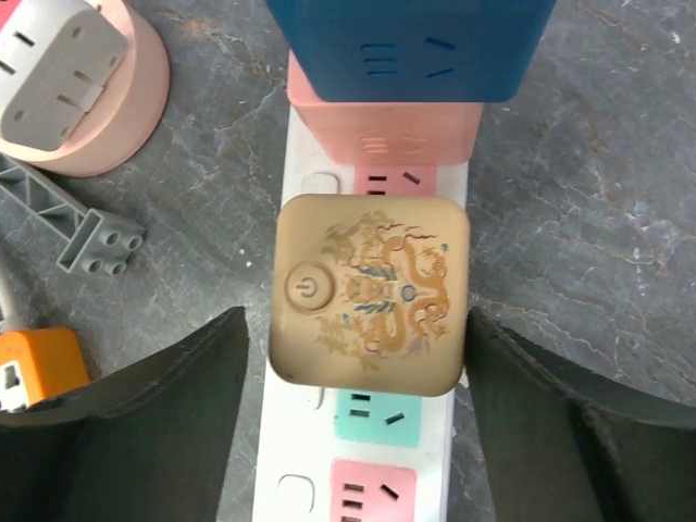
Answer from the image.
In the real scene, the surface at (609, 395) and the surface at (156, 282) are separated by 222 mm, point to point.
The straight-line distance between the surface at (324, 78) and the surface at (141, 407) is 89 mm.
From where the picture was taken, the surface at (141, 407) is about 78 mm away.
Measured point to point, the surface at (637, 274) and the surface at (91, 143) are 259 mm apart.
The depth of the surface at (156, 282) minus the depth of the surface at (609, 395) comes out to 168 mm.
In camera coordinates, the surface at (156, 186) has a depth of 252 mm.
Of the surface at (637, 274) and the surface at (91, 143), the one with the larger depth is the surface at (91, 143).
The photo places the surface at (324, 78) at a depth of 123 mm.
